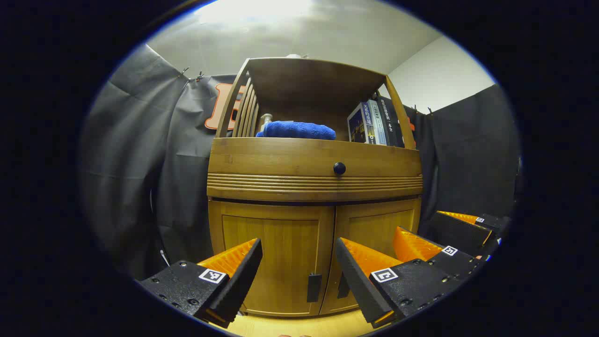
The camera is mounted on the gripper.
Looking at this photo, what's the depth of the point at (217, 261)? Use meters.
roughly 0.080 meters
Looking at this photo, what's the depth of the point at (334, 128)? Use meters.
roughly 0.690 meters
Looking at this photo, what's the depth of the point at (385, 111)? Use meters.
roughly 0.439 meters
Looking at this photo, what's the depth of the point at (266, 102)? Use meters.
roughly 0.693 meters
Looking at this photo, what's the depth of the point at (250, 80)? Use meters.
roughly 0.500 meters
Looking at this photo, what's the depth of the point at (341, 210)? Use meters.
roughly 0.291 meters
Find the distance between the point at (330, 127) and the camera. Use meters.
roughly 0.689 meters
